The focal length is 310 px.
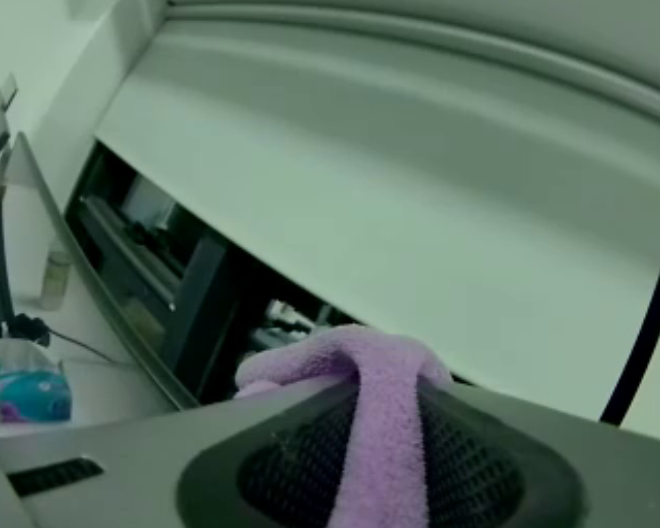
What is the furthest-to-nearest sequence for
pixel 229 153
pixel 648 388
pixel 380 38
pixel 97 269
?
1. pixel 97 269
2. pixel 229 153
3. pixel 380 38
4. pixel 648 388

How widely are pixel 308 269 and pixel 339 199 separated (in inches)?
5.65

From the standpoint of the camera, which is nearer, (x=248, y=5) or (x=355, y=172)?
(x=355, y=172)

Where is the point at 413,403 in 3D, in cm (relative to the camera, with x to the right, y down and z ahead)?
(2.8, 4.9, 10.3)

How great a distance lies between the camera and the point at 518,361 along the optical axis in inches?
16.57

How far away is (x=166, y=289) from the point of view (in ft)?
2.74

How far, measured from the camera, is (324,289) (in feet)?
1.86

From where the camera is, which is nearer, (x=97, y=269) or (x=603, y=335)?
(x=603, y=335)

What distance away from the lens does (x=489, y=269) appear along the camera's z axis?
0.46 m

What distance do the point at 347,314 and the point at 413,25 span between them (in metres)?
0.61

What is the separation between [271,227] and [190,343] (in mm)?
379

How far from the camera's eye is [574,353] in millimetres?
385

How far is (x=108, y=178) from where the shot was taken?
1201 millimetres

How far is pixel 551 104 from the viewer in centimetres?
43.4

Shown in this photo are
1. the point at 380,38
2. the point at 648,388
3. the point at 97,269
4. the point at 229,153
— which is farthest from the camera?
the point at 97,269

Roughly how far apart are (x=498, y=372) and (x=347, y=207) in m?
0.38

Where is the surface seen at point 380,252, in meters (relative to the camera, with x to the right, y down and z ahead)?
(0.087, -0.019, 0.535)

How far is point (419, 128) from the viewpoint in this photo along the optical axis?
1.757 ft

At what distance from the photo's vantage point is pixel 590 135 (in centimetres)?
40.1

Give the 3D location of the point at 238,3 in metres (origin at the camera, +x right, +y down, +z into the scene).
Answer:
(-0.336, -0.828, 0.814)

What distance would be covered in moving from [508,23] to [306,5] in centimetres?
54.6

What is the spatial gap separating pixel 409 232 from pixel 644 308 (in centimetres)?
41.5
